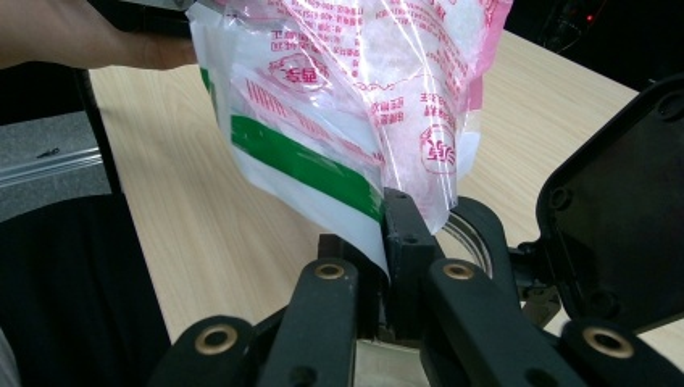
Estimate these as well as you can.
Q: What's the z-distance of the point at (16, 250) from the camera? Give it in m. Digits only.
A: 0.302
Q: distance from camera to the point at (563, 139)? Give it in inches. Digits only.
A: 14.4
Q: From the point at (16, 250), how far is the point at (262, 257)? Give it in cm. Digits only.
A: 23.7
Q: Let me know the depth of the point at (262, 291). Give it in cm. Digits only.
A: 22.0
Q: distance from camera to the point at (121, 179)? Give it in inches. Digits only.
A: 10.9
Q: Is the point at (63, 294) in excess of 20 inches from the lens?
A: No
